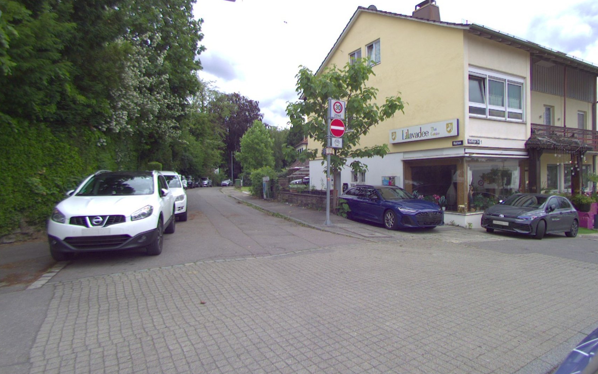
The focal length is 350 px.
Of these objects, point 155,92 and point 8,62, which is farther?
point 155,92

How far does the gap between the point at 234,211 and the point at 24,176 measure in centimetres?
787

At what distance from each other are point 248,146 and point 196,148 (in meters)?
6.72

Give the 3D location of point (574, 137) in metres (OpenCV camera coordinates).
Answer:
(12.90, -2.23, 16.11)

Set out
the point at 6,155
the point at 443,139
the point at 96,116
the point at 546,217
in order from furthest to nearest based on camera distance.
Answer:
1. the point at 443,139
2. the point at 546,217
3. the point at 96,116
4. the point at 6,155

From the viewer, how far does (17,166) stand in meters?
7.67

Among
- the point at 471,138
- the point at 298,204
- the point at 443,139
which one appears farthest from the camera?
the point at 298,204

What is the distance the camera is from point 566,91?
62.7 feet

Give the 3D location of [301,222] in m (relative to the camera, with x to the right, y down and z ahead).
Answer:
(0.10, 1.14, 11.75)

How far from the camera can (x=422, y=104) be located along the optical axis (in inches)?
564

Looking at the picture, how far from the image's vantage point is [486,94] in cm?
1346

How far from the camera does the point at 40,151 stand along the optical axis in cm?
817

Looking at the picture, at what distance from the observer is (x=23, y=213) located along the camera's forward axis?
7.96m

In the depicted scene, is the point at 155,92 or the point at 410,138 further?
the point at 410,138

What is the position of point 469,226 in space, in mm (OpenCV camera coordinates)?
(6309, 1414, 12845)

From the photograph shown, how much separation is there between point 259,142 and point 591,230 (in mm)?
35437

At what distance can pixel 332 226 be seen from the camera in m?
10.7

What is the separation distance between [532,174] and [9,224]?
17.8m

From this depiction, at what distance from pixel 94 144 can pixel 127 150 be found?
9.05 feet

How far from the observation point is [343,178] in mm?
19440

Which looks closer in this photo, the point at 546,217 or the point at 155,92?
the point at 546,217

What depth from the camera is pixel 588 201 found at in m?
15.9

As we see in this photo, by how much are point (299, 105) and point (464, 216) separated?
7287 millimetres
